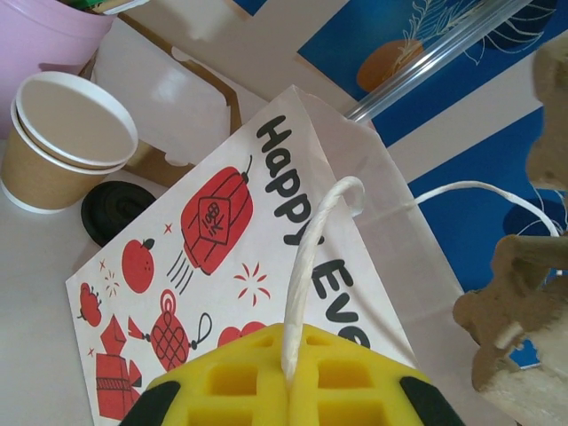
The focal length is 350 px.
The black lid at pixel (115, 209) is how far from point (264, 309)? 251 millimetres
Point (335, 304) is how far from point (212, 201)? 91 millimetres
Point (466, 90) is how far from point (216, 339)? 799 millimetres
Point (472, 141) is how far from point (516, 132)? 80 millimetres
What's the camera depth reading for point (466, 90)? 764 millimetres
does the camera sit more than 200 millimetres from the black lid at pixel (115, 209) yes
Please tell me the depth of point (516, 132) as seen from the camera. 686 millimetres
